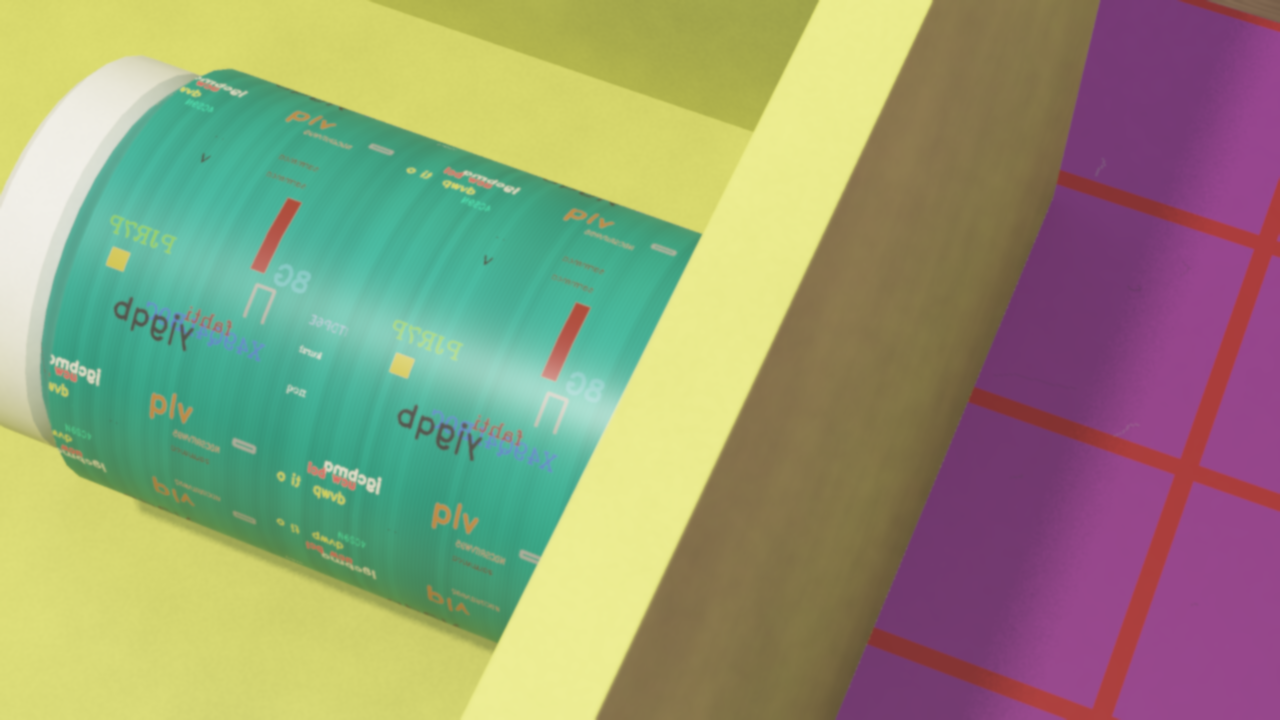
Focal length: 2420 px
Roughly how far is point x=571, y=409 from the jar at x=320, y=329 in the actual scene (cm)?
Approx. 4.6 centimetres.
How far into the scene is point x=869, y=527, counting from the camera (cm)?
Approx. 39.6 centimetres.
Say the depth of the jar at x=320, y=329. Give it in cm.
Approx. 40.8 centimetres.
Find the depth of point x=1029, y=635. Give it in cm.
Approx. 46.6 centimetres.
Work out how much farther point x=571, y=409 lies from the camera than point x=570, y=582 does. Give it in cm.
Approx. 16.8 centimetres.
